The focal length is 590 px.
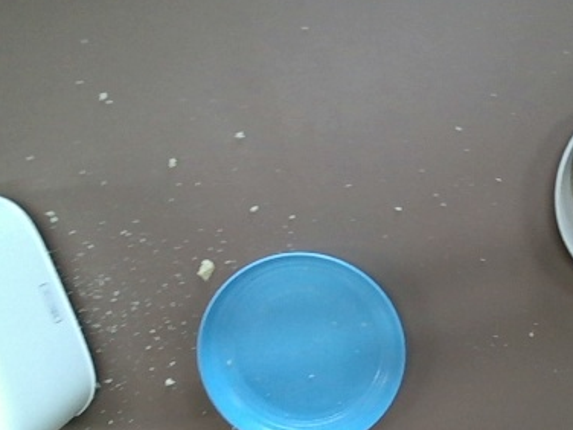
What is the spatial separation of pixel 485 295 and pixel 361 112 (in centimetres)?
21.2

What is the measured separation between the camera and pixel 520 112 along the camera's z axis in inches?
21.36

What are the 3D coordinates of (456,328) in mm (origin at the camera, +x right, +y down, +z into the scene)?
(168, 112, 562)

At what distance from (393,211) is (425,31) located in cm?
16.5

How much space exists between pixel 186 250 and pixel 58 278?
13.0 centimetres

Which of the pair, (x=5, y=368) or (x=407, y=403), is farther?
(x=407, y=403)

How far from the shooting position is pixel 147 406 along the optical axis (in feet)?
1.965

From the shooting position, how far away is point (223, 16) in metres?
0.563

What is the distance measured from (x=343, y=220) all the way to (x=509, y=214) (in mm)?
159

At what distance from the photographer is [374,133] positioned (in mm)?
557

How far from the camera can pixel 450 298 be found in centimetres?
56.1

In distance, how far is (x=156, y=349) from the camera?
0.593 metres

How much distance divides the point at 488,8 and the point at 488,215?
7.38 inches

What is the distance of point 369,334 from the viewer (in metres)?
0.561

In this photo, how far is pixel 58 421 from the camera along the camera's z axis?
0.534 metres

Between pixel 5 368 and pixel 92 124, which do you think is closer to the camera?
pixel 5 368

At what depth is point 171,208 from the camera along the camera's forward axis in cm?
58.0

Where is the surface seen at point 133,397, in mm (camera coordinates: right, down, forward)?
(-155, 186, 600)

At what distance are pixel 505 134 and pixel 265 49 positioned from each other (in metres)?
0.235

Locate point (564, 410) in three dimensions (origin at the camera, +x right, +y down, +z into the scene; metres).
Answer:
(0.282, 0.197, 0.557)
